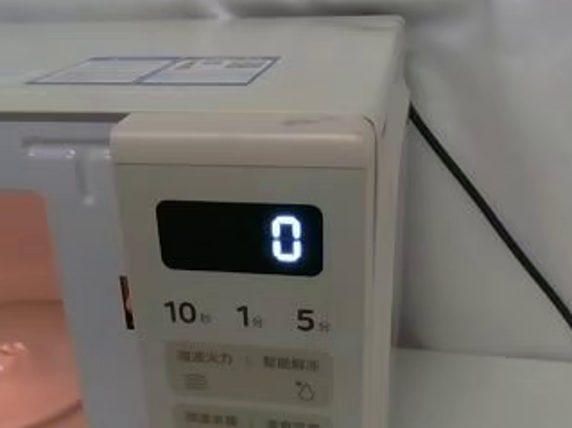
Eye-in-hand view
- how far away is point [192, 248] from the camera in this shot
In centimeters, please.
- 22 cm
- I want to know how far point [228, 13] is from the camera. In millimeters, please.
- 478 mm
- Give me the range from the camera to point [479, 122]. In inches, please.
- 19 in
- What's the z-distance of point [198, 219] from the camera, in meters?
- 0.22 m
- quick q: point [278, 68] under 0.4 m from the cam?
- yes
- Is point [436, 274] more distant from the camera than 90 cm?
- no
